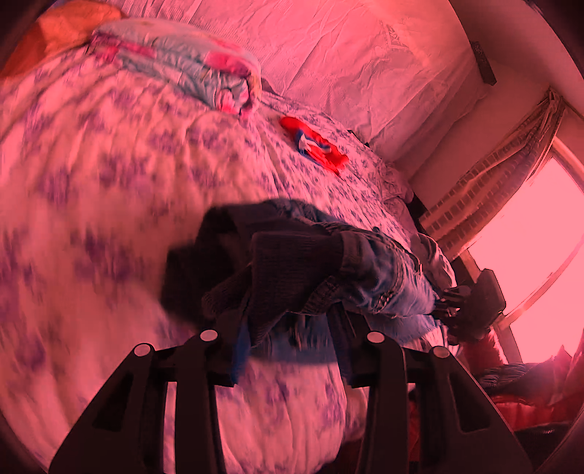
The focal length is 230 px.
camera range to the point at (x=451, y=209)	90 cm
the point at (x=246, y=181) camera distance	28 cm
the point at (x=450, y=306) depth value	31 cm
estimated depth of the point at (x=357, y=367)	7 cm
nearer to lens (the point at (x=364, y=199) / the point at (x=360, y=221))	the point at (x=360, y=221)
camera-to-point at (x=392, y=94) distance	77 cm
